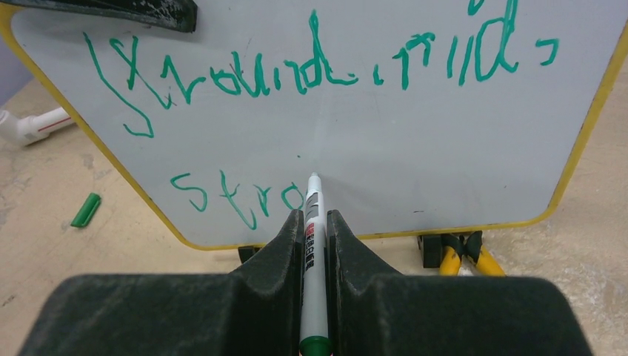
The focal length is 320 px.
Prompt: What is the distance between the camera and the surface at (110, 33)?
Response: 15.7 cm

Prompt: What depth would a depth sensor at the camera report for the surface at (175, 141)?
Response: 20.2 cm

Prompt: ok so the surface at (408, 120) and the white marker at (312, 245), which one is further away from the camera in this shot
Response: The surface at (408, 120)

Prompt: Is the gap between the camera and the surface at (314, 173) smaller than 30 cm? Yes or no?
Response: Yes

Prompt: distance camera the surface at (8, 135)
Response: 44.0 cm

